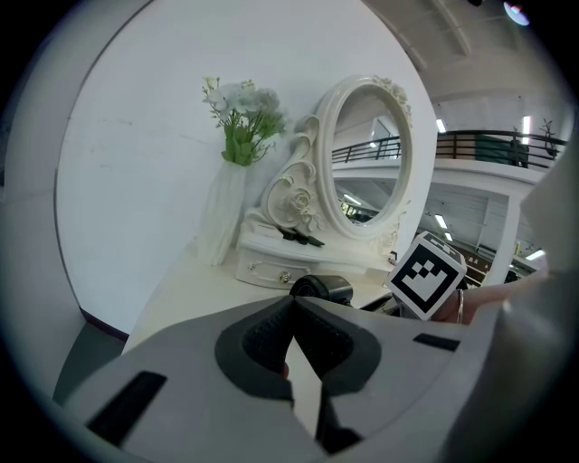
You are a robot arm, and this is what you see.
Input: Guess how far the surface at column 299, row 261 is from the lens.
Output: around 272 millimeters
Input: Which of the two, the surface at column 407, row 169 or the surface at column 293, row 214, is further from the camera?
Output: the surface at column 407, row 169
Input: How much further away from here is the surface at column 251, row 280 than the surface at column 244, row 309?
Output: around 172 millimeters
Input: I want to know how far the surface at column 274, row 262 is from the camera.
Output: around 254 millimeters
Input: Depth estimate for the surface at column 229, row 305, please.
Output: around 191 millimeters
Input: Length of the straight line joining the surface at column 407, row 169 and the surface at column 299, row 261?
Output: around 671 millimeters
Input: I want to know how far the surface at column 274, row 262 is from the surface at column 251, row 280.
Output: around 61 millimeters
